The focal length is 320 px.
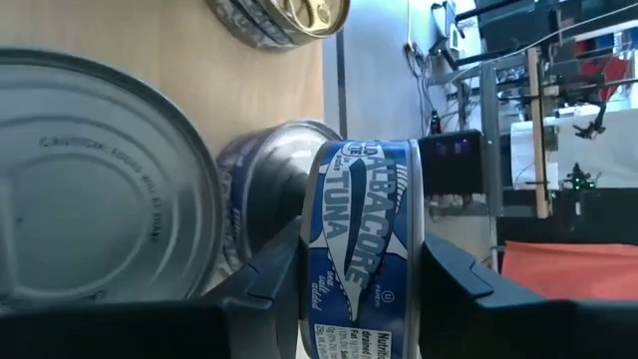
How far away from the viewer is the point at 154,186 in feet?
0.311

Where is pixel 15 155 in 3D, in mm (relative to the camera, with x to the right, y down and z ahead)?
(-70, -6, 72)

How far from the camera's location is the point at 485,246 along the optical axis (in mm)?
3991

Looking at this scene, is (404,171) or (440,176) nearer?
(404,171)

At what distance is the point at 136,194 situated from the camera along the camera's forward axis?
0.091 meters

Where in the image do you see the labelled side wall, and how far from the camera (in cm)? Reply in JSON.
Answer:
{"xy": [344, 299], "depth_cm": 8.3}

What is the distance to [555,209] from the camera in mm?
2561

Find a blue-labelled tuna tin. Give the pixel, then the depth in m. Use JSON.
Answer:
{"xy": [359, 229], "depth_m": 0.085}

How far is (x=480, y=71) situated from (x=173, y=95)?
309.4 centimetres

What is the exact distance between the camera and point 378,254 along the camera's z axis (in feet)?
0.271

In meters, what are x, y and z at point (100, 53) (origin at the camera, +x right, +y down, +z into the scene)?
(-0.080, -0.045, 0.114)

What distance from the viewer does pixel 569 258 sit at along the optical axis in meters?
4.034

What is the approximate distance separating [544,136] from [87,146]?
2933 mm

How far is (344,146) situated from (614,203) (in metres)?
4.116

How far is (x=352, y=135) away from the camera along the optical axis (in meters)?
1.877

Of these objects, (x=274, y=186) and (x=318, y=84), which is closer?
(x=274, y=186)

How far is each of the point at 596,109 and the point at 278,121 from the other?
3.336m

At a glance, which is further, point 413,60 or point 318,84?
point 413,60

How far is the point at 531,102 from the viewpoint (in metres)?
2.344
